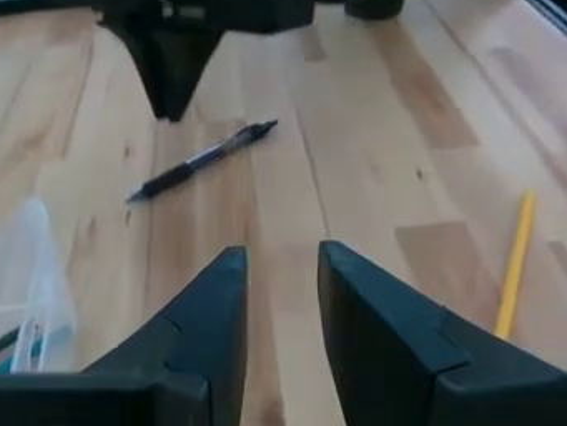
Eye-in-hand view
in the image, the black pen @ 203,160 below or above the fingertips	above
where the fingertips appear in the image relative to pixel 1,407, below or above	above
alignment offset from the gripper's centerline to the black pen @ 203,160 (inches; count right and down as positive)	[-1.3, 3.2]
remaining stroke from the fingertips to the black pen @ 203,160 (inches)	12.2
